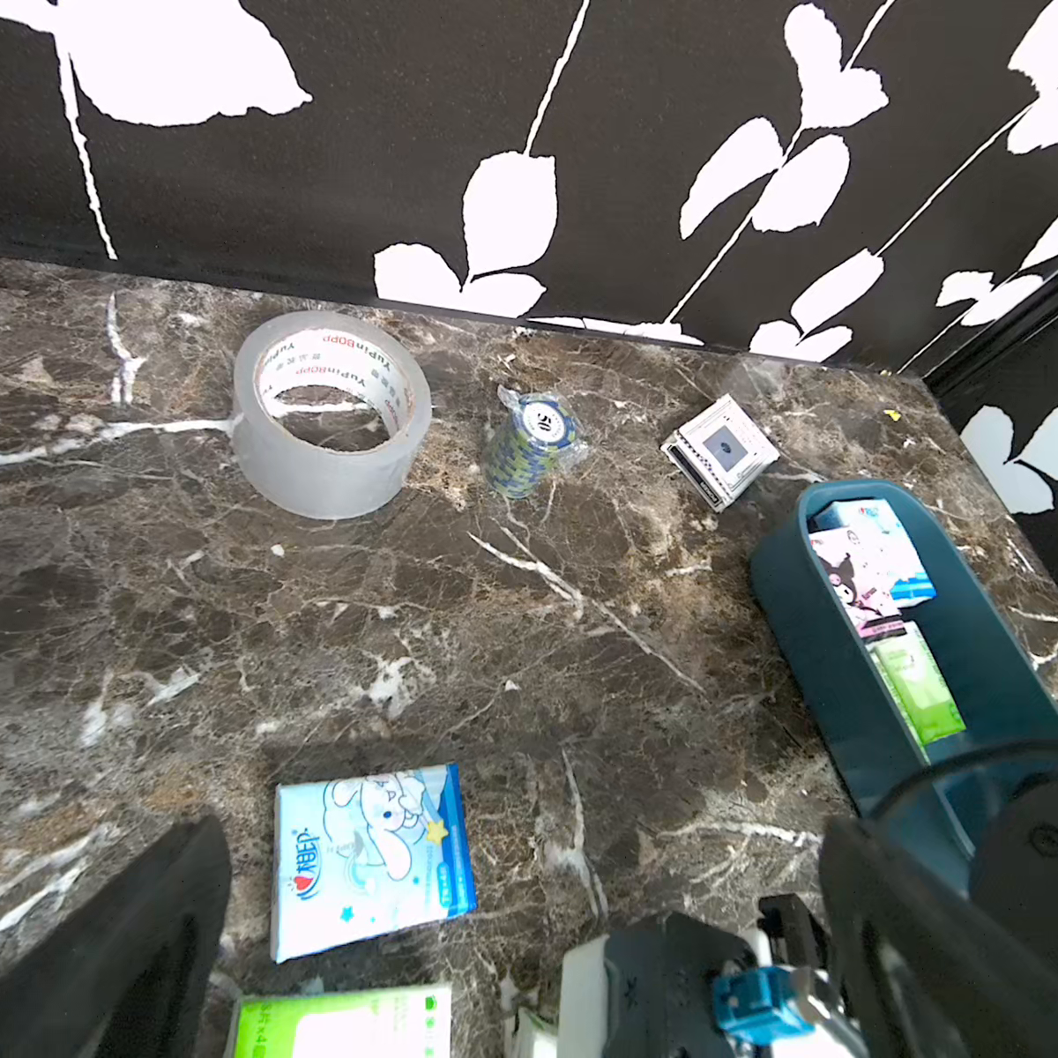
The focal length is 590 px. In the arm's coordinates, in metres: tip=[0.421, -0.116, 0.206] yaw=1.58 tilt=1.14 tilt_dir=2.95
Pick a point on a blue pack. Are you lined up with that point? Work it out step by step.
Blue pack: pixel (373, 860)
Spot straight below the gripper: (356, 921)
Error right in the picture ≈ 0.003 m
Error up in the picture ≈ 0.018 m
Picture right, in the arm's axes = (cos(yaw), sin(yaw)) = (cos(1.58), sin(1.58)) = (-0.009, 1.000)
Picture up, in the arm's axes = (-sin(yaw), cos(yaw)) = (-1.000, -0.009)
Move = error right × picture right + error up × picture up = 0.003 × (-0.009, 1.000) + 0.018 × (-1.000, -0.009) = (-0.018, 0.003) m
Goal = tip + move = (0.421, -0.116) + (-0.018, 0.003) = (0.403, -0.113) m
Distance to move = √((-0.018)² + 0.003²) = 0.018 m
Lined up (within 0.02 m)? 0.018 < 0.02, so yes
